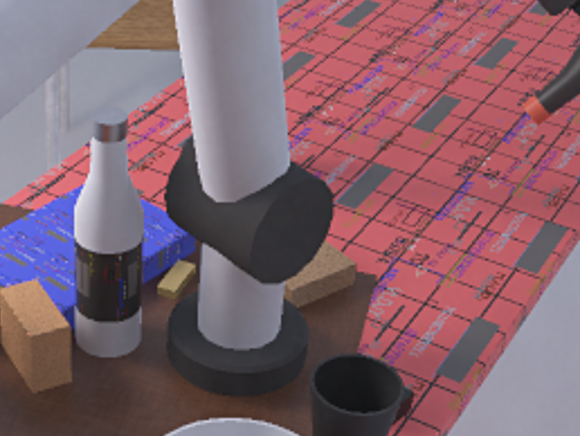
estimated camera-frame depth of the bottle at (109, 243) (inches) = 41
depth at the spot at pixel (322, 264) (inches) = 48
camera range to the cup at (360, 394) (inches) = 41
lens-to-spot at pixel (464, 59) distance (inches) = 66
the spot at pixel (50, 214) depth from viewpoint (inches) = 49
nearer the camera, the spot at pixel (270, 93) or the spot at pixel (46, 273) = spot at pixel (270, 93)
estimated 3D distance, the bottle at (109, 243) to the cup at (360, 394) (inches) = 10
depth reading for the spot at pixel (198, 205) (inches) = 40
